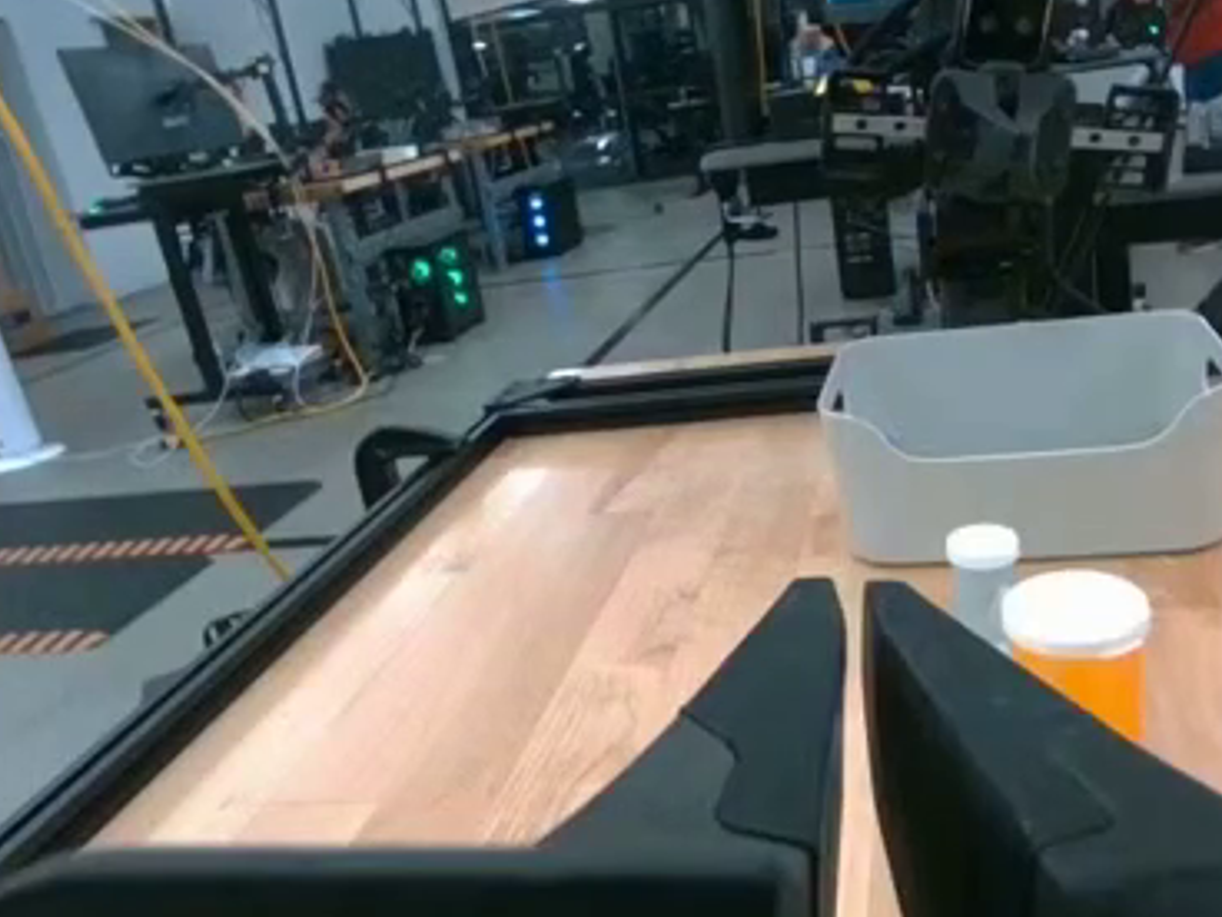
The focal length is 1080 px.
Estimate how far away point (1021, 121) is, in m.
0.52
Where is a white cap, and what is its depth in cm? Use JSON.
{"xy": [1074, 612], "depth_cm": 33.4}
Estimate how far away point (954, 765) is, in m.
0.07
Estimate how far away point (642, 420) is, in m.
0.79
